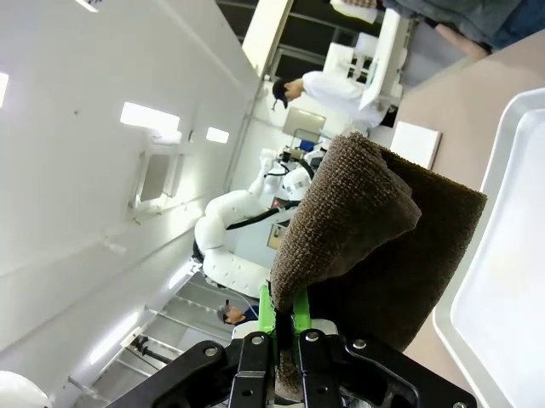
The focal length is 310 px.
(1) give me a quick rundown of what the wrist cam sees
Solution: A gripper with green fingertips is holding a brown cloth above a tan table with a white tray on it. The view is tilted sideways, with a white robot arm and a few people in the background. The room has white surfaces and bright ceiling lights.
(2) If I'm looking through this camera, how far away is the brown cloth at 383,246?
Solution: About 14.0 cm
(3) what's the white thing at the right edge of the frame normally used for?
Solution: Holding or carrying items
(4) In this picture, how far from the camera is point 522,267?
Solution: About 27.4 cm
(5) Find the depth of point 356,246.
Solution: About 12.7 cm
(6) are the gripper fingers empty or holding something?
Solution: Holding something
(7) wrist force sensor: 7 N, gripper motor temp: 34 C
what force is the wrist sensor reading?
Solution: The wrist force sensor reads 7 N.
